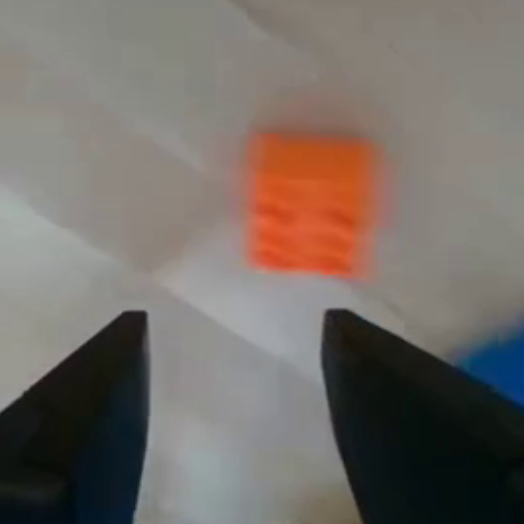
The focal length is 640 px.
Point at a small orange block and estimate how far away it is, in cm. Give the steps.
Position in the image: (313, 173)
Edges: (306, 272), (314, 136)
Apparent span = sqrt((314 - 306)^2 + (272 - 136)^2) = 136 px
True span ≈ 3.6 cm
Depth = focal length * true span / apparent span = 640 * 3.6 / 136 = 16.9 cm
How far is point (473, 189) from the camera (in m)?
0.176
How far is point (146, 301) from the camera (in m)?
0.229
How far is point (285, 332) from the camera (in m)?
0.229
